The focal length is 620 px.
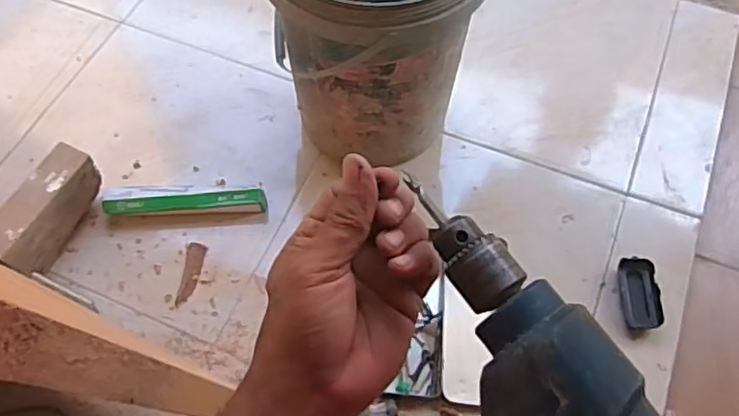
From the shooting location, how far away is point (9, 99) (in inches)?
44.20

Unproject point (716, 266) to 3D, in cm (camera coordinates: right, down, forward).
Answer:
(53.8, 9.0, 98.5)

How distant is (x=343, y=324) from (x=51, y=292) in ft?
2.092

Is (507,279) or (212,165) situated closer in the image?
(507,279)

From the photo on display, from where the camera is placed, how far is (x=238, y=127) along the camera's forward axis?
1090 millimetres

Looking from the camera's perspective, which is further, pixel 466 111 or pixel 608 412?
pixel 466 111

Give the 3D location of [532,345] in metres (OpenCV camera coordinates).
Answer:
(0.074, 0.062, 0.284)

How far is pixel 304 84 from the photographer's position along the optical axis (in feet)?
3.111

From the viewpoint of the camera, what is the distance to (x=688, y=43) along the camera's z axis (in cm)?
119.5

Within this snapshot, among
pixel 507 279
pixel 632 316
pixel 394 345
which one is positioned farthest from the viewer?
pixel 632 316

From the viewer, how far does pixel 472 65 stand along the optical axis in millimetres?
1181

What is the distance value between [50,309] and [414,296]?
2.021 feet

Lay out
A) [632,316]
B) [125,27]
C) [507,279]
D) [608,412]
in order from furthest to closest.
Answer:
[125,27], [632,316], [507,279], [608,412]

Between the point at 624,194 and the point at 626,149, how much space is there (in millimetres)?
97

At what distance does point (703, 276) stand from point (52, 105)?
1135 millimetres

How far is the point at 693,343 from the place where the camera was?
93.6 cm

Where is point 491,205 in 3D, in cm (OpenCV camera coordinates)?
(19.9, -0.4, 102.5)

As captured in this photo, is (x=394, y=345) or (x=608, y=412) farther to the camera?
(x=394, y=345)

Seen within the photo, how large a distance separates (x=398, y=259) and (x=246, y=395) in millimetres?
111

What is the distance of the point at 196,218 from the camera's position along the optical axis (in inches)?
38.90

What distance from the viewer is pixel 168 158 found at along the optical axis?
41.82 inches

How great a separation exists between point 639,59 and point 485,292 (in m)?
1.036

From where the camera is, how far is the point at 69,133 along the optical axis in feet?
3.532
